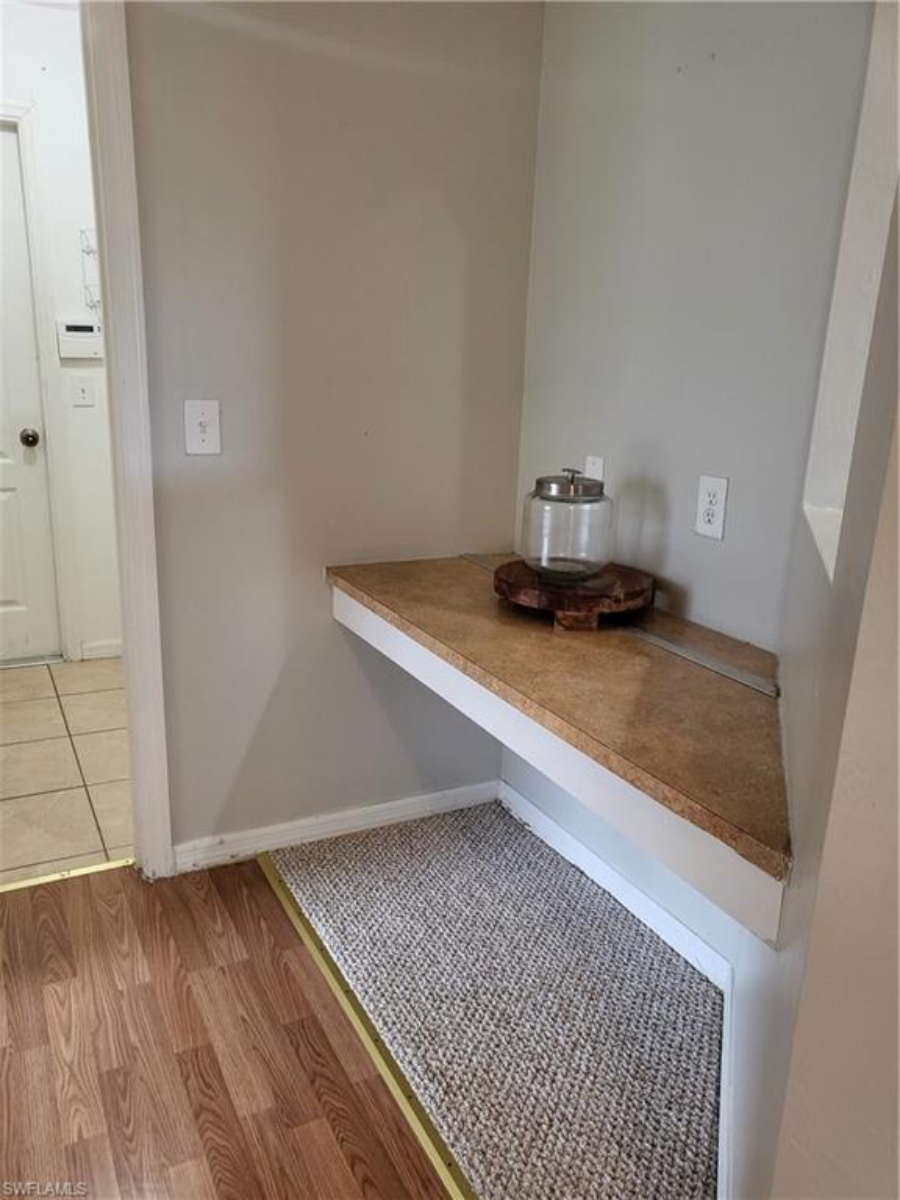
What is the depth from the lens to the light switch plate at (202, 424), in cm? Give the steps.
Edges: (201, 399), (203, 455)
Actual span across the view ≈ 12.7 cm
Span in pixels = sqrt((203 - 201)^2 + (455 - 399)^2) = 56 px
Focal length ≈ 900 px
Distance = focal length * actual span / span in pixels = 900 * 12.7 / 56 = 204.1 cm
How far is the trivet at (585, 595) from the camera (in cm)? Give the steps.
Edges: (494, 591), (655, 598)
Actual span across the view ≈ 35.4 cm
Span in pixels = sqrt((655 - 494)^2 + (598 - 591)^2) = 161 px
Distance = focal length * actual span / span in pixels = 900 * 35.4 / 161 = 197.9 cm
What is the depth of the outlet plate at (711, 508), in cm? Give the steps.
Edges: (714, 476), (709, 538)
Actual span across the view ≈ 12.6 cm
Span in pixels = sqrt((714 - 709)^2 + (538 - 476)^2) = 62 px
Distance = focal length * actual span / span in pixels = 900 * 12.6 / 62 = 182.9 cm
